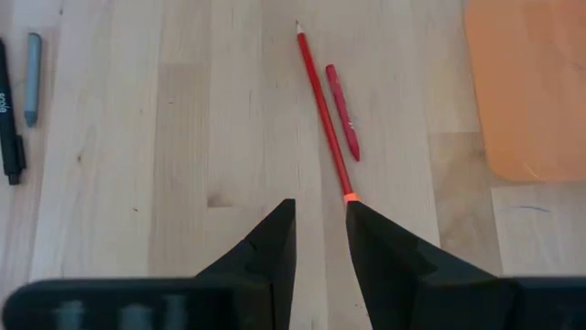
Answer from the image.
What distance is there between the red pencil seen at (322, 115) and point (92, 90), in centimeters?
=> about 20.8 centimeters
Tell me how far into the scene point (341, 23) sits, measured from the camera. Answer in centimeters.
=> about 27.5 centimeters
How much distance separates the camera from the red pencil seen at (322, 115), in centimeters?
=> about 25.7 centimeters
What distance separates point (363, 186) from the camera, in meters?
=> about 0.247 meters
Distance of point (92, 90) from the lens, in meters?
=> about 0.265 meters
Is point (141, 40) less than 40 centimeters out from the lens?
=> yes
